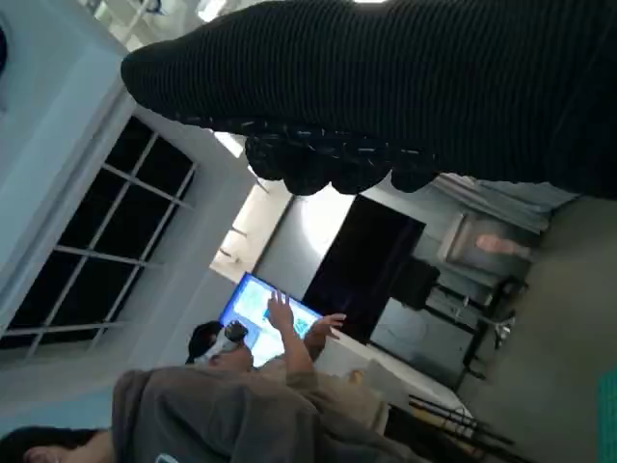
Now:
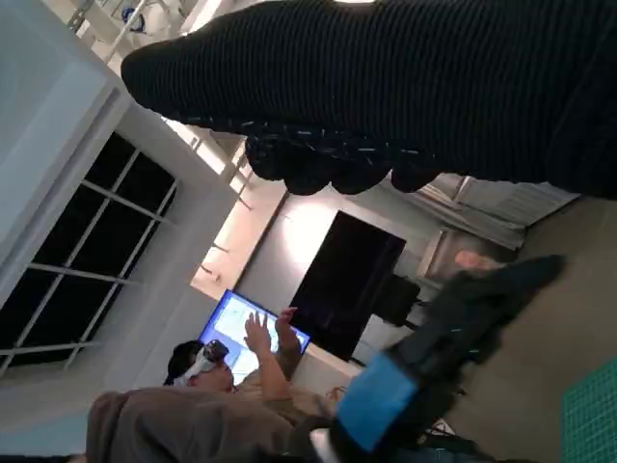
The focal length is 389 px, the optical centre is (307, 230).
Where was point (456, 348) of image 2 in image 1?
moved
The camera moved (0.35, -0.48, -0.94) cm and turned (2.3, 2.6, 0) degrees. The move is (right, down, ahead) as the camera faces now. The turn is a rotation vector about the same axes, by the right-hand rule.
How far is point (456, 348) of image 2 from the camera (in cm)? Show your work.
In image 1: it moved, so can't triangulate
Depth: about 19.5 cm
